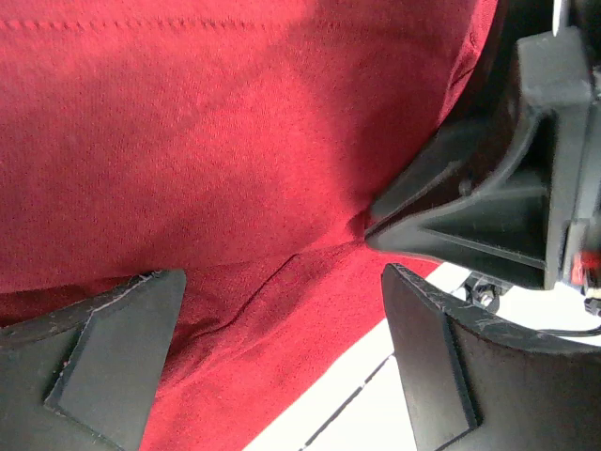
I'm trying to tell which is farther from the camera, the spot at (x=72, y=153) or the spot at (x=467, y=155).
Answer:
The spot at (x=467, y=155) is the farther one.
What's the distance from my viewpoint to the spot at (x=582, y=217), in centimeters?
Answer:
It's 10.4 centimetres away.
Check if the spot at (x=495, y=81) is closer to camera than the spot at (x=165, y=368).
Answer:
yes
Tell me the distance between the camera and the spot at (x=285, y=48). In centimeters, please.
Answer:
Looks like 12.4 centimetres.
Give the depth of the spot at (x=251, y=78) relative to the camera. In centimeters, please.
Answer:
I'd say 12.2 centimetres.
